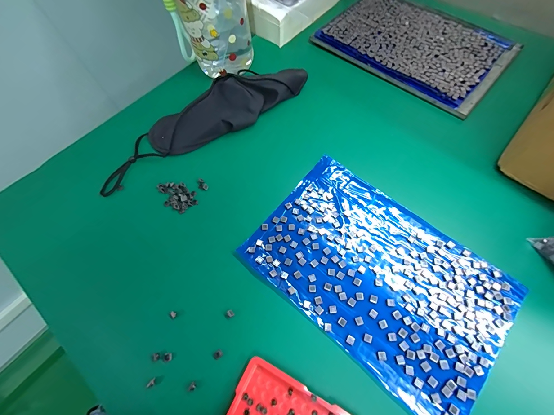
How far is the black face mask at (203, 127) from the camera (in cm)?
31.2
